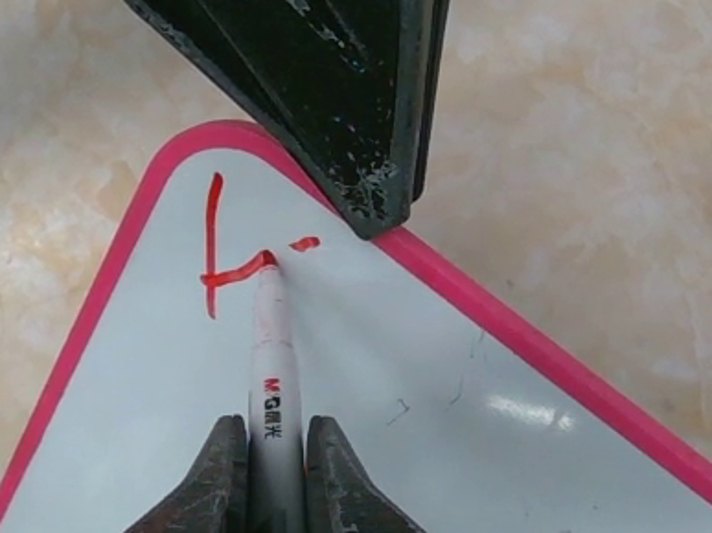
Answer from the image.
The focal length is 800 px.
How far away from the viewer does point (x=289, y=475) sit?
11.1 cm
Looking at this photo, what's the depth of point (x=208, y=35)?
15.6 cm
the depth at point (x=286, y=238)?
18.7 cm
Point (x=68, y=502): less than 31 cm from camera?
yes
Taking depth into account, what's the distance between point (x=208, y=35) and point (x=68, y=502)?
16.4 cm
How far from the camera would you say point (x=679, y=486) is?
17.4 cm
